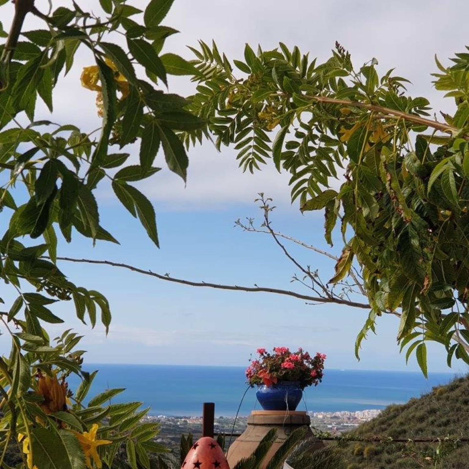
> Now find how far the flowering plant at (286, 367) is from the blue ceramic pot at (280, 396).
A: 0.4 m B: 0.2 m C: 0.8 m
B
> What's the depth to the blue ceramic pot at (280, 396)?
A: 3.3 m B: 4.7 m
B
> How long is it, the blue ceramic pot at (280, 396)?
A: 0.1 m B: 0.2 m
B
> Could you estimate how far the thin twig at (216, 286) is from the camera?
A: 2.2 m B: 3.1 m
B
